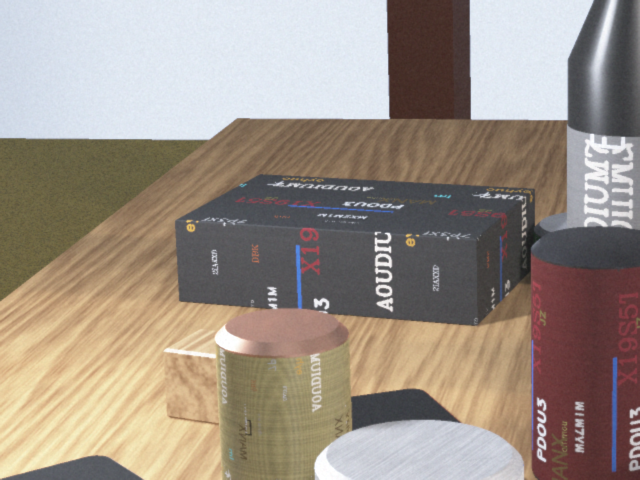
Q1. What depth would a depth sensor at the camera report for the box at pixel (358, 247)?
a: 457.3 in
b: 45.3 in
c: 97.8 in
d: 211.5 in
A1. b

Q2. What depth would a depth sensor at the camera report for point (404, 430)?
a: 55.3 in
b: 25.6 in
A2. b

Q3. What depth would a depth sensor at the camera report for point (586, 344)?
a: 18.7 in
b: 10.6 in
c: 32.9 in
A3. c

Q4. What depth would a depth sensor at the camera report for point (579, 285)?
a: 62.8 in
b: 120.6 in
c: 231.8 in
d: 32.7 in
A4. d

Q5. What depth would a depth sensor at the camera report for point (444, 10)?
a: 136.7 in
b: 207.9 in
A5. a

Q6. What depth would a depth sensor at the camera report for point (620, 14)?
a: 5.6 in
b: 10.5 in
c: 37.5 in
d: 19.8 in
A6. c

